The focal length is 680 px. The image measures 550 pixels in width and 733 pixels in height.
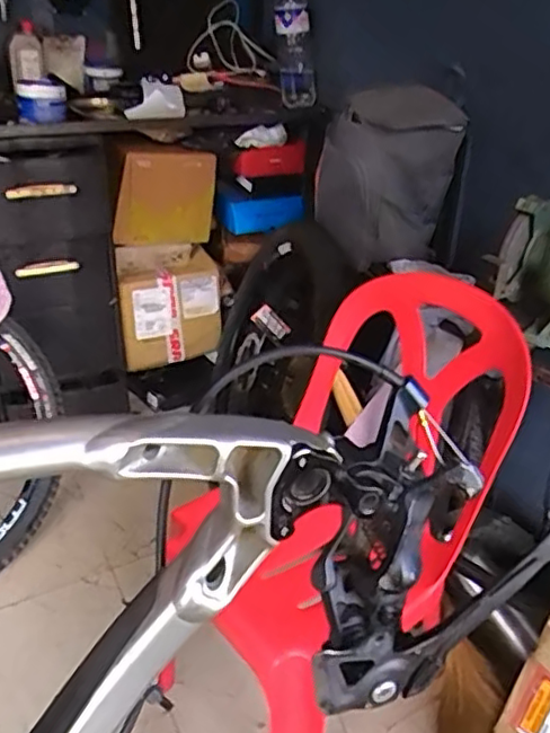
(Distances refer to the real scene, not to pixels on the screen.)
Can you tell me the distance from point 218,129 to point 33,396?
785 millimetres

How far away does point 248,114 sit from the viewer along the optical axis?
164.1 cm

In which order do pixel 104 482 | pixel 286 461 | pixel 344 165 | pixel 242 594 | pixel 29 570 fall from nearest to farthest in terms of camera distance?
pixel 286 461 < pixel 242 594 < pixel 344 165 < pixel 29 570 < pixel 104 482

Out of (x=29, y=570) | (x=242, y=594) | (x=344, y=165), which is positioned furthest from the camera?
(x=29, y=570)

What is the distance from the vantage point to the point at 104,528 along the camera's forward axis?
1648mm

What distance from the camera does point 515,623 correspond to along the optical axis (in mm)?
1256

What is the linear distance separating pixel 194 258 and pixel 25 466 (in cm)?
169.9

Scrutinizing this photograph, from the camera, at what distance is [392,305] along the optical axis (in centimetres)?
113.7

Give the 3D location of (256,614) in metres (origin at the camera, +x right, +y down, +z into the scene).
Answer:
(-0.024, 0.345, 0.965)

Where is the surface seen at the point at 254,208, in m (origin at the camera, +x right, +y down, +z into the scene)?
(-0.055, -0.437, 1.862)

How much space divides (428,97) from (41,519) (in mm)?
1250

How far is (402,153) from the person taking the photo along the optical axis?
4.317ft

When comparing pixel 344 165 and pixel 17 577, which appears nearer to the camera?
pixel 344 165

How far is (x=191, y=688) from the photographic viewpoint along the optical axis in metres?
1.323

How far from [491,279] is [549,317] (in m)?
0.108

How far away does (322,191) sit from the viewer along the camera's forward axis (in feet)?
4.680

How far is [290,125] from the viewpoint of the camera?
1794 millimetres

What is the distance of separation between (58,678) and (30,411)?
0.604 metres

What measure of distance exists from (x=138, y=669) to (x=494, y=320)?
0.846 meters

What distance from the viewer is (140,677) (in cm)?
26.8

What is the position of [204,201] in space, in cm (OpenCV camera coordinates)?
(-18.2, -43.4, 178.2)

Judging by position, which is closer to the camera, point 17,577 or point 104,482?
point 17,577

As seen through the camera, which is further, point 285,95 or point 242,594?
point 285,95
